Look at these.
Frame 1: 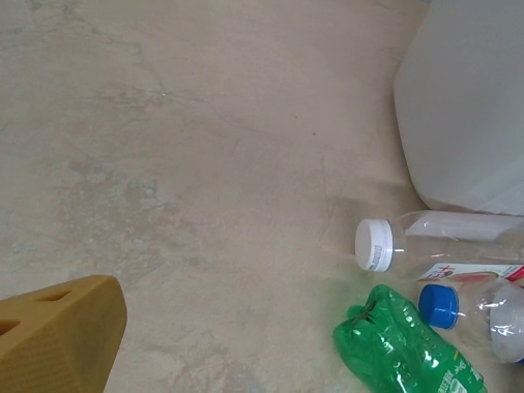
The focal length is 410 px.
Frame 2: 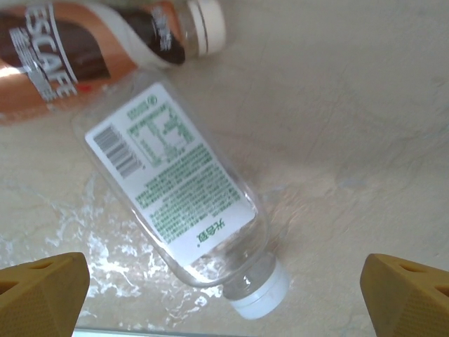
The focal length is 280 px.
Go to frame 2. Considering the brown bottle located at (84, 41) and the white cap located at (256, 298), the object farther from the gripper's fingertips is the brown bottle.
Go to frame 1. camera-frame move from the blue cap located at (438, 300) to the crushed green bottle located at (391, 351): 3.9 cm left, 2.4 cm down and 2.7 cm back
